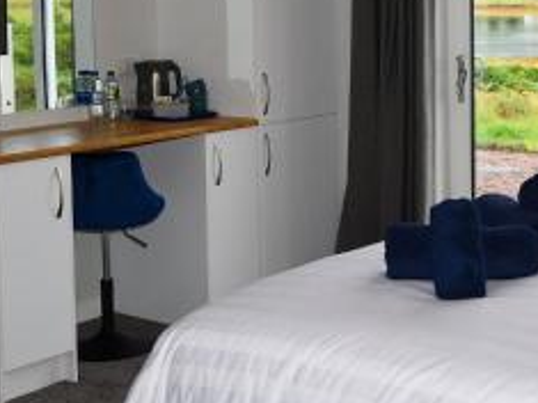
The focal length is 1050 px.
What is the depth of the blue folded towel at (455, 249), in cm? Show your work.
Endpoints: (452, 198), (461, 299)
Actual span ≈ 23.9 cm
Apparent span = √((461 - 452)² + (299 - 198)²) = 101 px
Distance = focal length · actual span / apparent span = 1050 · 23.9 / 101 = 248.5 cm
